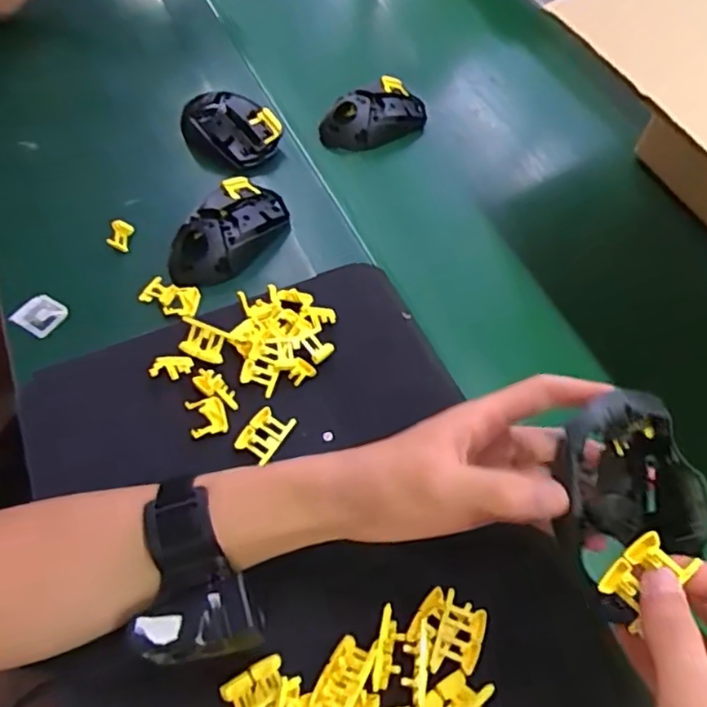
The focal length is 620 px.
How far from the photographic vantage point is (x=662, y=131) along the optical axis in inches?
23.79

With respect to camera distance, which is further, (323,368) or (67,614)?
(323,368)

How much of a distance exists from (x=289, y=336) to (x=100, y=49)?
503 millimetres

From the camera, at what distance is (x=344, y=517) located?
33.6cm

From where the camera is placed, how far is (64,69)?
2.338 feet

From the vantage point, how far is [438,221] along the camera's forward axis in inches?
28.94

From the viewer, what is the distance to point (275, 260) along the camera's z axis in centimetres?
55.4

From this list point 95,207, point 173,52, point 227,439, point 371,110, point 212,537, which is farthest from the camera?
point 173,52

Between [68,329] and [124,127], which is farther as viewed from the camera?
[124,127]

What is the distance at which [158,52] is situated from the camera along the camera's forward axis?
72.6 cm

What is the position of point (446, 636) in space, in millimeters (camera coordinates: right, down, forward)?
(55, 166, 365)

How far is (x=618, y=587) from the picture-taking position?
28.5 centimetres

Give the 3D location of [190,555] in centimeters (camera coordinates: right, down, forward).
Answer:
(-8.8, 10.9, 33.6)

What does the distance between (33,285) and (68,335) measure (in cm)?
6.0

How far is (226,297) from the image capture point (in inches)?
20.39

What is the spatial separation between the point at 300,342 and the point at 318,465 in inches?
5.87

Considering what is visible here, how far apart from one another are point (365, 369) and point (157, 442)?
162mm

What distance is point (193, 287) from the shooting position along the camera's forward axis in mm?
513

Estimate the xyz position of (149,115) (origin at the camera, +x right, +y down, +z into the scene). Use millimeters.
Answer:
(-216, -252, 660)

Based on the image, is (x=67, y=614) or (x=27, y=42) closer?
(x=67, y=614)

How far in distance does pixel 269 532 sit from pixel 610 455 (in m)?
0.186

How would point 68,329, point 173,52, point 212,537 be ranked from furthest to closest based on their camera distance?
point 173,52 → point 68,329 → point 212,537

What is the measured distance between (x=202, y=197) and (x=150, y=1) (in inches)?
17.14
